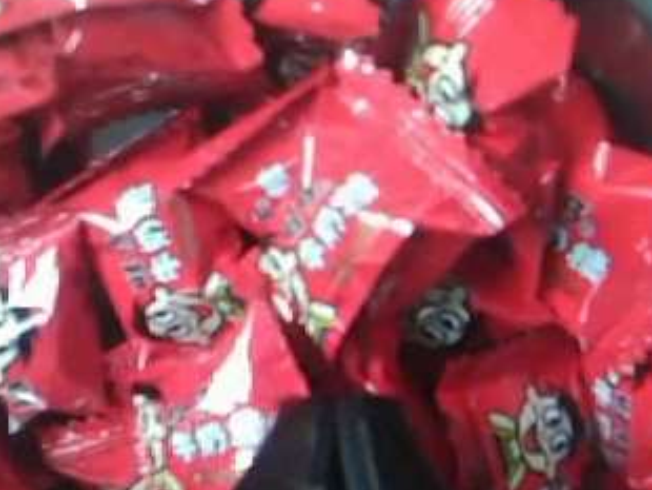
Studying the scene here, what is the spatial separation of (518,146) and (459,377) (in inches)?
1.39

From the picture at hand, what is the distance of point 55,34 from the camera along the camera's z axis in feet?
0.379

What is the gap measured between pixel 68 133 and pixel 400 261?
54mm

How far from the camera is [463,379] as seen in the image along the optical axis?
13.7 centimetres

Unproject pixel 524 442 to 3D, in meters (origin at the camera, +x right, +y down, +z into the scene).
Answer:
(0.027, 0.026, 0.140)

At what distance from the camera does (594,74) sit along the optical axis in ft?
0.414

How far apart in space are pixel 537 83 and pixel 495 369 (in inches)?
1.88

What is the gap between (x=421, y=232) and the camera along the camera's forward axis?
4.51 inches

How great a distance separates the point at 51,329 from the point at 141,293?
1.3cm

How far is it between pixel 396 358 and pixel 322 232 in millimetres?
26

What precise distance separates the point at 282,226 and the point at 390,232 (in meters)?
0.017

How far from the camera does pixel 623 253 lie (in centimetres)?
12.4

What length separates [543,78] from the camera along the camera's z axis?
10.4 cm

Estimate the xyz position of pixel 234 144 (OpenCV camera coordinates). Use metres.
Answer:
(-0.011, -0.013, 0.128)

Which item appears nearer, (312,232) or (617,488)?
(312,232)

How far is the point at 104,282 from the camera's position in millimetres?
145

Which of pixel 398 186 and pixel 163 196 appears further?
pixel 163 196

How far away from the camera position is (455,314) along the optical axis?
139mm

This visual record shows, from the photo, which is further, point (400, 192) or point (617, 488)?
point (617, 488)

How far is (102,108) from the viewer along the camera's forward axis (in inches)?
5.34

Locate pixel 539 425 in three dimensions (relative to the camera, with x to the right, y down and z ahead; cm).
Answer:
(2.9, 2.4, 14.2)
